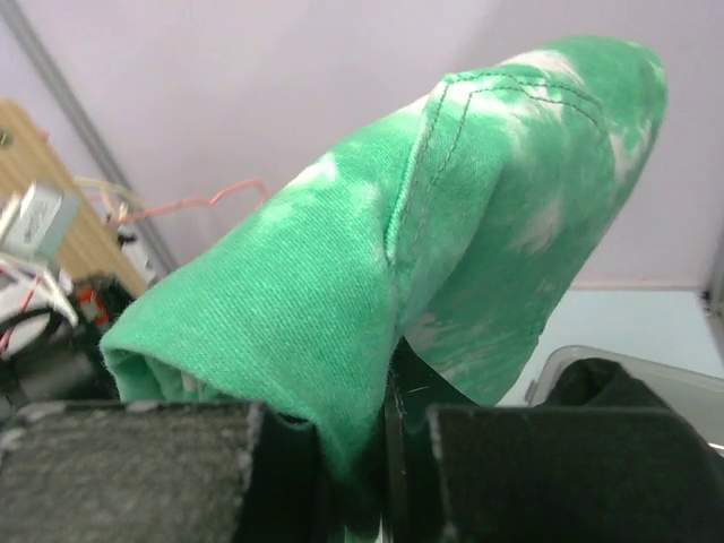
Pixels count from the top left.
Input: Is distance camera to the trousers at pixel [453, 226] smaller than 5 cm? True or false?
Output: False
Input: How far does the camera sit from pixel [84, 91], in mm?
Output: 874 mm
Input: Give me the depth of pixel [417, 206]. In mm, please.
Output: 100 mm
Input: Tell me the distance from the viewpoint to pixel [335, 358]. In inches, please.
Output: 3.0 in
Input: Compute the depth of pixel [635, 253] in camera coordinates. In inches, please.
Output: 30.4 in
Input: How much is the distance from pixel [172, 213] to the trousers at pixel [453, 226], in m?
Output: 1.050 m
